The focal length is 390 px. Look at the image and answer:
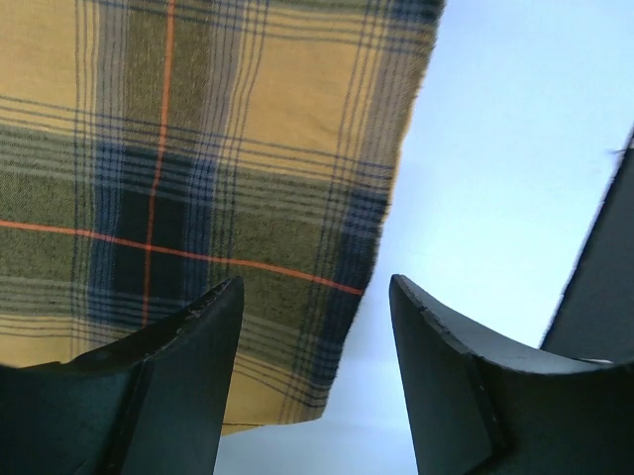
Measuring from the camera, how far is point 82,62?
0.143 meters

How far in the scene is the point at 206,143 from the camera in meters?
0.154

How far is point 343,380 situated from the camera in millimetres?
188

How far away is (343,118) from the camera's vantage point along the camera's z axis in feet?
0.495

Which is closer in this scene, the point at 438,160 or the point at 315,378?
the point at 438,160

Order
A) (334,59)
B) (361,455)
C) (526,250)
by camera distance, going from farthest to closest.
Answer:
(361,455) > (526,250) > (334,59)

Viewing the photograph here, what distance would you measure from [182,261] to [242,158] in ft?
0.171

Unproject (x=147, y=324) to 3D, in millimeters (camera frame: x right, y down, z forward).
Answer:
(-77, 39, 178)

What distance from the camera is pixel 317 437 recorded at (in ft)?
0.650

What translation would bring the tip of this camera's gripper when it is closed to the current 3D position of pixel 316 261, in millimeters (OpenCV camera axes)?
(2, -8, 19)

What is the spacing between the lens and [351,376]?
0.187 metres

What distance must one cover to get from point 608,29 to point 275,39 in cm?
12.4

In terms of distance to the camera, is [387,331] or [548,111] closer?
[548,111]

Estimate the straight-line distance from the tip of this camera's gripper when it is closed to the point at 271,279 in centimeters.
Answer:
2.8

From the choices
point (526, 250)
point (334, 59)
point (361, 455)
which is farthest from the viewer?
point (361, 455)

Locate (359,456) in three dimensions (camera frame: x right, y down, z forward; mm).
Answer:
(22, 115, 203)

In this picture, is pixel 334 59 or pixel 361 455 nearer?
pixel 334 59

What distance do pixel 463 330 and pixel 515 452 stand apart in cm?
3.3

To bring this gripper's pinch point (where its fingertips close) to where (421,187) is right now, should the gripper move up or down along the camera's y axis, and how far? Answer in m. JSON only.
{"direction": "up", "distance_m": 0.038}

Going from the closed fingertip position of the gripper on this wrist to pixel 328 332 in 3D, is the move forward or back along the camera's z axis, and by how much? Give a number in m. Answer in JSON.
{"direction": "forward", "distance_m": 0.029}

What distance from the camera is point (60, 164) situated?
0.155m

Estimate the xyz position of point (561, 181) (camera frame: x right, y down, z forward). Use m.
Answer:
(0.102, -0.024, 0.161)

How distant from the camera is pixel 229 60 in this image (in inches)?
5.60

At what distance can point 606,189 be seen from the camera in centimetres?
16.3

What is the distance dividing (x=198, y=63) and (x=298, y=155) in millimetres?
50

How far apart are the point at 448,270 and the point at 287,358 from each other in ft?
0.275

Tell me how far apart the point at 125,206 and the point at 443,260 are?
0.447 ft
